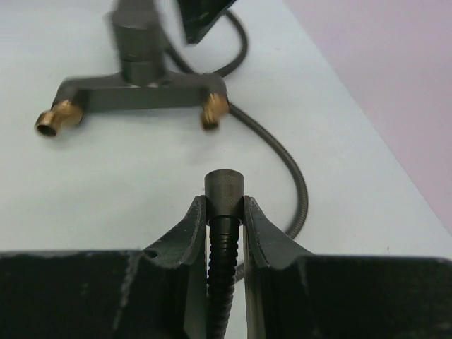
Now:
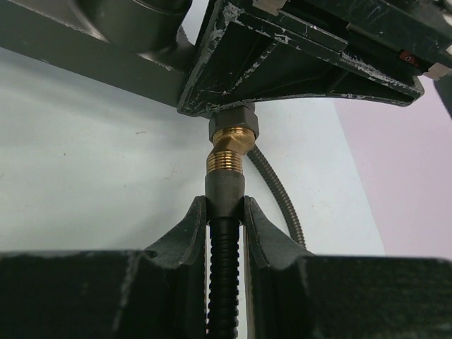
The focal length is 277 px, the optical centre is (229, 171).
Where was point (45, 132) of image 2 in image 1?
[109, 127]
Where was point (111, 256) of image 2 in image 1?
on the gripper
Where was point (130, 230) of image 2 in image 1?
[164, 173]
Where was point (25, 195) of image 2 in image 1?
[105, 158]
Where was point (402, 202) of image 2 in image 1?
[423, 138]
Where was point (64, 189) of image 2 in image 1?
[123, 154]
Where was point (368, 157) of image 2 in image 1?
[380, 107]
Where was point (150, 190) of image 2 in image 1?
[173, 151]
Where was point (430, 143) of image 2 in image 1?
[431, 76]
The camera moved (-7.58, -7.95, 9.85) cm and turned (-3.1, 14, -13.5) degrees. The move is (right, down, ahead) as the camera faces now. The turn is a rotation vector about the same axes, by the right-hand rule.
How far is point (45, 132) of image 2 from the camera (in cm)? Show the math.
Same point in image 1: (109, 127)
Lens distortion: small
With the camera's turn undone = (109, 127) rotated by (3.1, -14, 13.5) degrees = (34, 64)
Disparity in y = 64 − 132 = -68 px
Pixels from centre = 64 − 171 = -107 px
Depth = (focal length × move down − pixels from centre × move ahead) ÷ disparity = (277 × (-7.95) − (-107) × 9.85) ÷ (-68) = (-2202.15 − (-1053.95)) ÷ (-68) = -1148.2 ÷ (-68) = 16.9 cm
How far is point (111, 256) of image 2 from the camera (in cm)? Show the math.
Same point in image 1: it moves with the camera, so can't triangulate
Depth ≈ 3.5 cm
